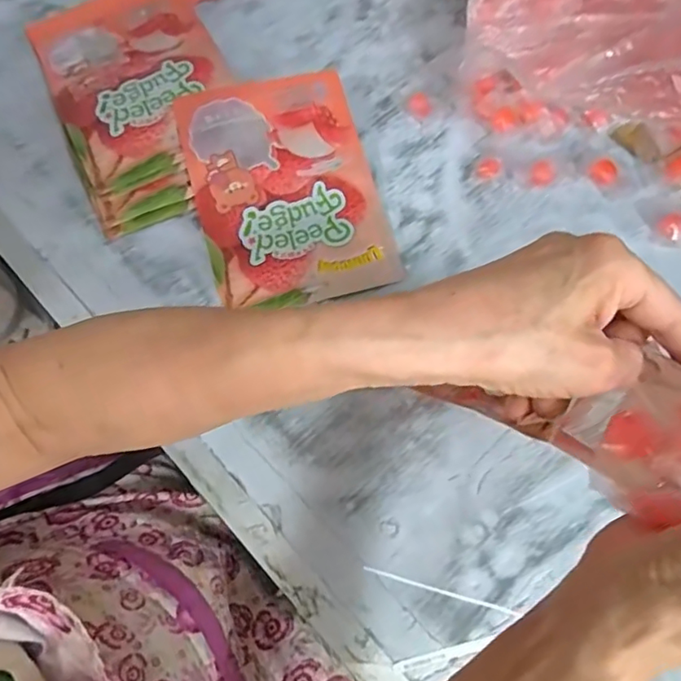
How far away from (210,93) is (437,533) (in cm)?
42.5

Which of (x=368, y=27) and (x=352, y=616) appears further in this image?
(x=368, y=27)

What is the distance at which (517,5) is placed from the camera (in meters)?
0.47

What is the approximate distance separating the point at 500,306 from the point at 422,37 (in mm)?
481

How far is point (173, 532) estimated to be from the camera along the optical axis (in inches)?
16.90

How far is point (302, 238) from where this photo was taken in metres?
0.48

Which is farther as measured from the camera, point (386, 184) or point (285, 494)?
point (386, 184)

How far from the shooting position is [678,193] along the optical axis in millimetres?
484

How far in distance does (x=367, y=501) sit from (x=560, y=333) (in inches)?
9.54

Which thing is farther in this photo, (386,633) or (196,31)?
(196,31)

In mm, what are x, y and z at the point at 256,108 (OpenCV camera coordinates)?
(-77, -212, 500)

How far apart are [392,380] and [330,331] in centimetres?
3.1

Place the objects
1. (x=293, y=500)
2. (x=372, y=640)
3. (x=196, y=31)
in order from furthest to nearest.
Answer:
(x=196, y=31) > (x=293, y=500) > (x=372, y=640)

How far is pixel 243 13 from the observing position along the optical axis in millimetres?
596

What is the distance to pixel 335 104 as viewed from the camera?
51.1 centimetres

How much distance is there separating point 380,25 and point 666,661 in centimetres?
59.6

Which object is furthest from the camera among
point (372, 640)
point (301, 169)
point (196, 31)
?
point (196, 31)

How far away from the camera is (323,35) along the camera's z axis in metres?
0.58

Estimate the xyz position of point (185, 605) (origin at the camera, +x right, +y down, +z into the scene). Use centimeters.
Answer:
(-10.4, 17.8, 36.8)

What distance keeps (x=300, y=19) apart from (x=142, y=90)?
19.6 centimetres

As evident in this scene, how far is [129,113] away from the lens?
0.50 metres

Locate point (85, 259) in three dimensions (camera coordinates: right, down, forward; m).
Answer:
(-0.225, -0.072, 0.485)

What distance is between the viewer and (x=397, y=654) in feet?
1.19
